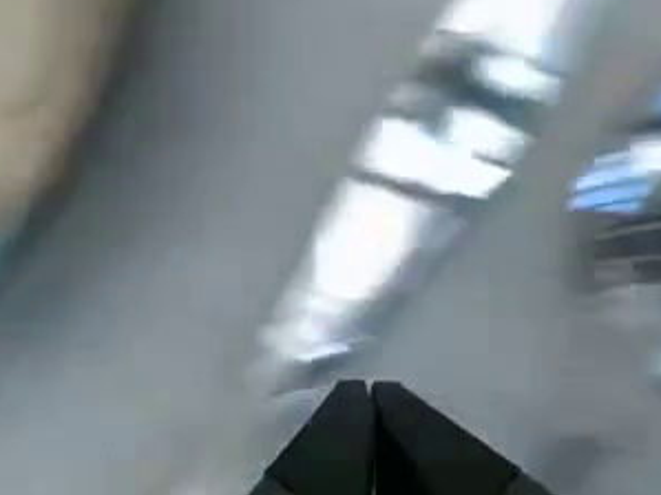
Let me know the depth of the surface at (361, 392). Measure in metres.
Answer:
0.099 meters
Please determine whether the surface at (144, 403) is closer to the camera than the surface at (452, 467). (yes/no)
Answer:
no
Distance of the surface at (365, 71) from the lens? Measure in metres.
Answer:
0.137 meters
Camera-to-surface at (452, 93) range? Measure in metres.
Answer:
0.131 meters
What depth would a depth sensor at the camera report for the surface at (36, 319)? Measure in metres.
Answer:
0.159 meters
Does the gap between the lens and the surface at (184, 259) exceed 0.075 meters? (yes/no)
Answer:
yes
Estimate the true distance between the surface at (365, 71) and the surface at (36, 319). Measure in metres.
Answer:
0.090 meters
